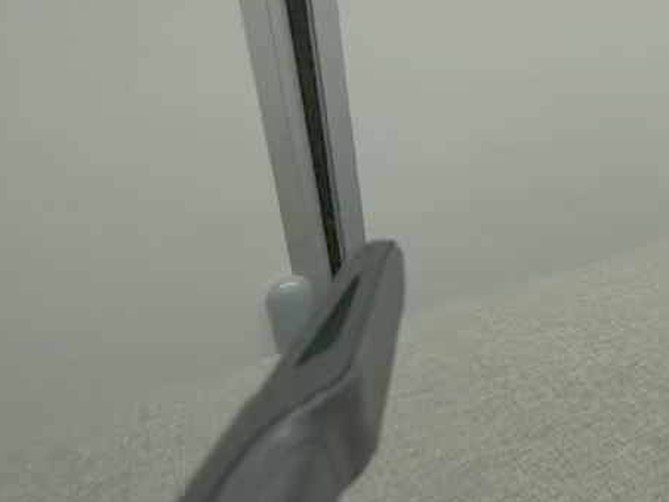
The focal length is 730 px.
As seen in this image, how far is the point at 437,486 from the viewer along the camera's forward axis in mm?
241

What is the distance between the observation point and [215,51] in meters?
0.57

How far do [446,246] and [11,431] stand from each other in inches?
14.63

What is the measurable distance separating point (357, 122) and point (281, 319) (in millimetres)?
183

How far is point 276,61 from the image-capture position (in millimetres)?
590

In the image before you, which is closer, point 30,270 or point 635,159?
point 30,270

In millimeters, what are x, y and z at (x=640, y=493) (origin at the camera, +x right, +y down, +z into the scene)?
(92, 77, 214)

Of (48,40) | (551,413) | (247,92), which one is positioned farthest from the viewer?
(247,92)

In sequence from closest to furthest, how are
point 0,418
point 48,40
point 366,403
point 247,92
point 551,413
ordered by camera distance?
point 366,403 < point 551,413 < point 48,40 < point 247,92 < point 0,418

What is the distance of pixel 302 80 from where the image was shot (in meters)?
0.62

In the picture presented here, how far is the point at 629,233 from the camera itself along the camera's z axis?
73.0 cm

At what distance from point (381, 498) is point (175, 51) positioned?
41.4 centimetres

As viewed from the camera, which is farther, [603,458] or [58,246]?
[58,246]

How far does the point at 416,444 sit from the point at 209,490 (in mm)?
198

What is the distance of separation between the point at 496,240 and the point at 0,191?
1.290 feet

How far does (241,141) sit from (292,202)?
0.07 metres

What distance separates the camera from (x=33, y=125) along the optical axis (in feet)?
1.87

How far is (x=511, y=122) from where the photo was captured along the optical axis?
0.65m

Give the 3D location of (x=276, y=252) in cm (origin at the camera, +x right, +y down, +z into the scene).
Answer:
(-4.5, 0.2, 65.6)

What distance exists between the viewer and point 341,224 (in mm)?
662

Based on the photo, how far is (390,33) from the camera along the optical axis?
591mm

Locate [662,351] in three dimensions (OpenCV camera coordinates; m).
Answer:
(0.131, 0.043, 0.278)
